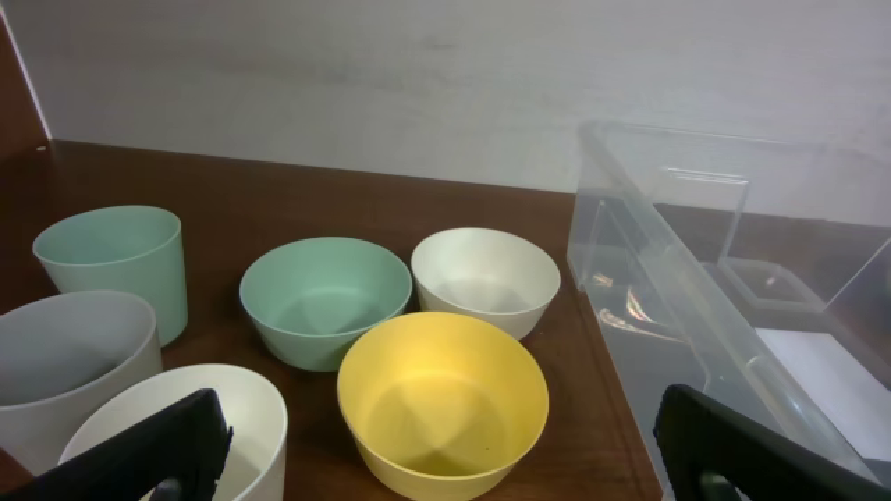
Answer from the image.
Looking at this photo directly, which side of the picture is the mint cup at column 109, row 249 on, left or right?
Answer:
Left.
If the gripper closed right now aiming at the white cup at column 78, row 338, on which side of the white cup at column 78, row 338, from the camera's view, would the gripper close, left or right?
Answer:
Right.
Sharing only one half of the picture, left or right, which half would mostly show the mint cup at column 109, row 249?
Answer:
Left.
